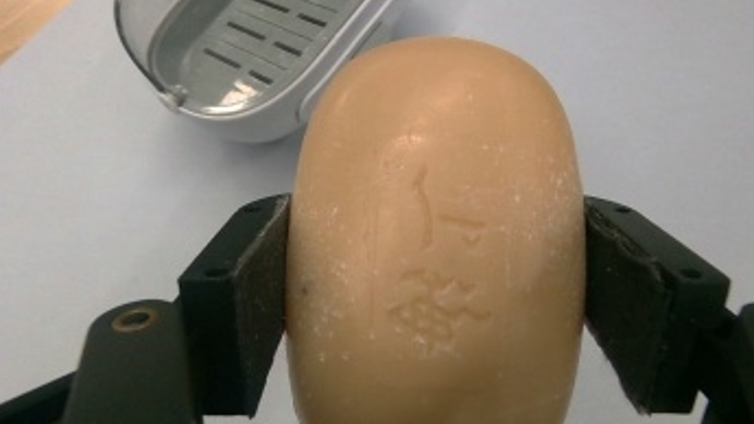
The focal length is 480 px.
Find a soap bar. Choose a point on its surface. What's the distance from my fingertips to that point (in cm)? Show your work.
Where the fingertips would meet: pixel (423, 220), depth ≈ 10.8 cm
Soap bar: pixel (436, 250), depth ≈ 8.1 cm
Ahead = object depth - fingertip depth = 8.1 - 10.8 = -2.7 cm
Right of the fingertips ≈ 0.1 cm
Down from the fingertips ≈ 0.6 cm
Distance = √(ahead² + right² + down²) = √((-2.7)² + 0.1² + 0.6²) = 2.8 cm
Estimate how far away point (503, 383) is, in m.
0.081
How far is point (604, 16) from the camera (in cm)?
23.8
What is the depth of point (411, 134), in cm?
8.6
